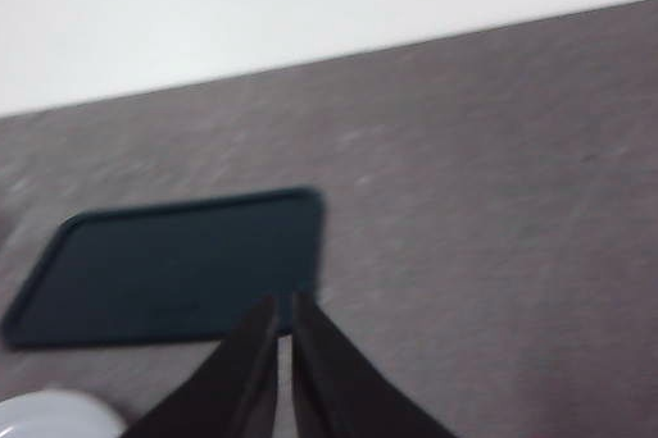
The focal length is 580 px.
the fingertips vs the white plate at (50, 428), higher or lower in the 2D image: higher
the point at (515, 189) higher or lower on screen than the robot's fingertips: higher
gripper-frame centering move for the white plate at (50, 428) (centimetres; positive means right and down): (-15.4, 22.5)
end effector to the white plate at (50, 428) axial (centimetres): 19.4
